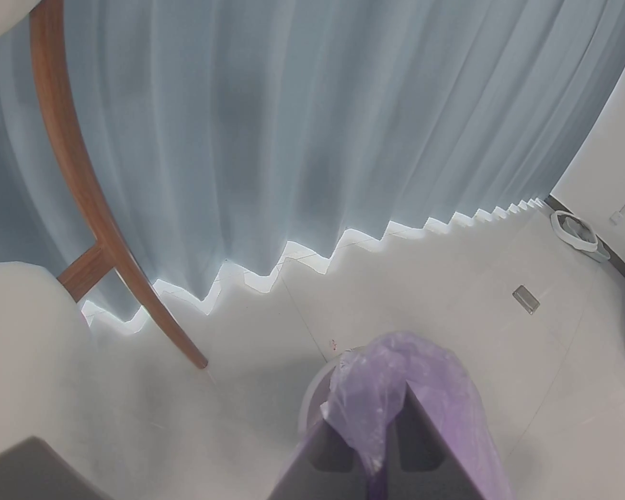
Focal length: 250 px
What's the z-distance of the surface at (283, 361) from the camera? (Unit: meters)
The camera is 0.556 meters from the surface at (283, 361).
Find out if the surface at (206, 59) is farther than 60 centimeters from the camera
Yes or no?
No.
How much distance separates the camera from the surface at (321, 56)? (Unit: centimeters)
39.0 centimeters from the camera.
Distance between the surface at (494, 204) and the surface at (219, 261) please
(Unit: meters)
Straight line: 1.285 meters.
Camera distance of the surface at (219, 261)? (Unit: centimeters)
64.5 centimeters.
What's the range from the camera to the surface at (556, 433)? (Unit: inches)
About 15.0 inches.
